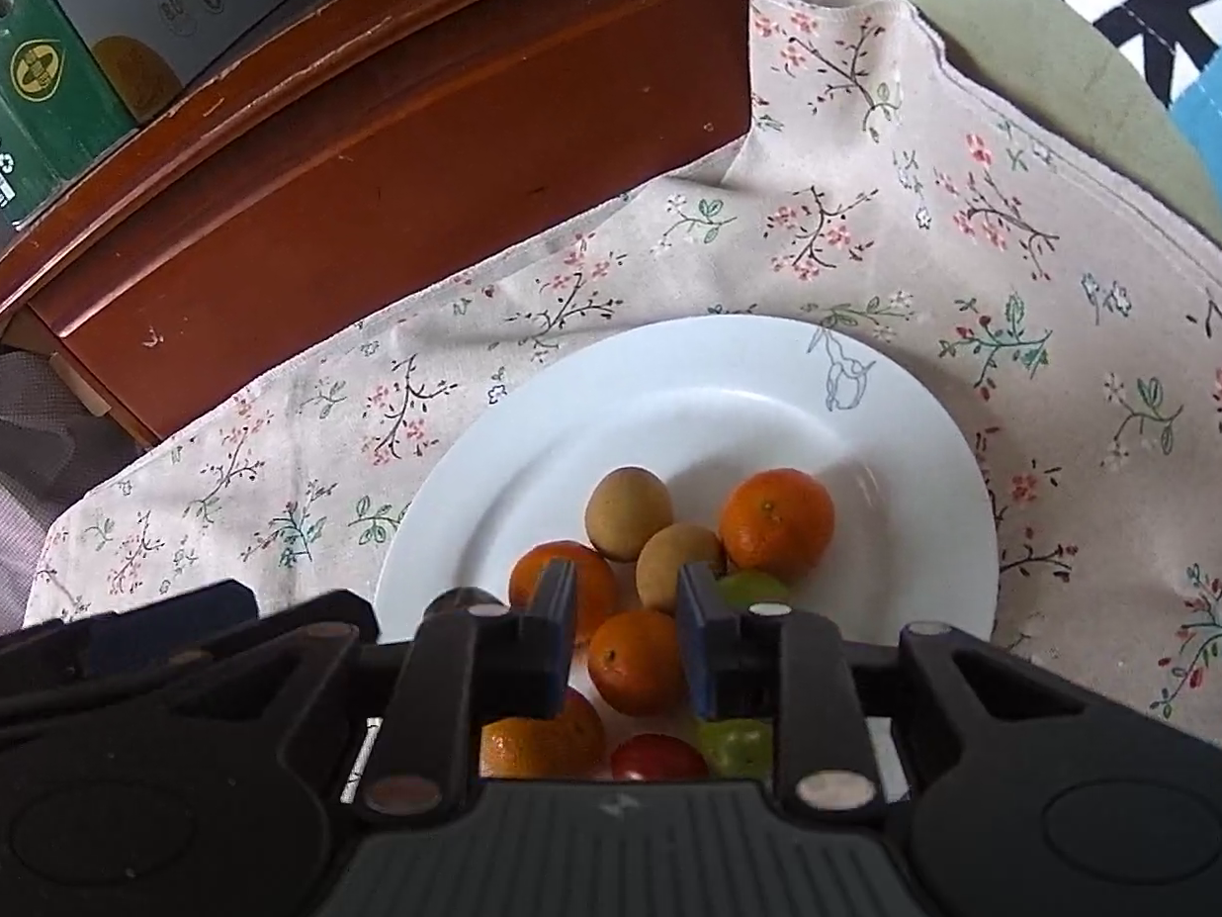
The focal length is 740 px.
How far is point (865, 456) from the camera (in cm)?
22.4
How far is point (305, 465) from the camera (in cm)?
34.1
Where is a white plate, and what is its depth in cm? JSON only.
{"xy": [707, 403], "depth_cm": 26.7}
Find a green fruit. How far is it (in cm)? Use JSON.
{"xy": [735, 746], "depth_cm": 16.2}
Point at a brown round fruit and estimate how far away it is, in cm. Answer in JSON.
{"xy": [630, 505], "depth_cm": 22.3}
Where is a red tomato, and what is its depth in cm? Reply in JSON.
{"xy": [647, 755], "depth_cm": 17.6}
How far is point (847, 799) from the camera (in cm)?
5.6
